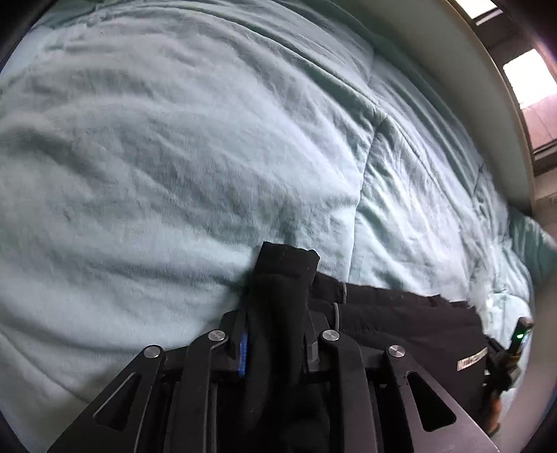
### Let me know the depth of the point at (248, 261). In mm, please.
Its depth is about 122 millimeters.

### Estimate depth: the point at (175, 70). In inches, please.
Roughly 4.4 inches from the viewpoint.

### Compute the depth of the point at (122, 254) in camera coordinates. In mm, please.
Depth: 91 millimeters.

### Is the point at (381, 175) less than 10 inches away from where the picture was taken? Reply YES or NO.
YES

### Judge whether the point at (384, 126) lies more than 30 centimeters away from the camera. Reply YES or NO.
NO

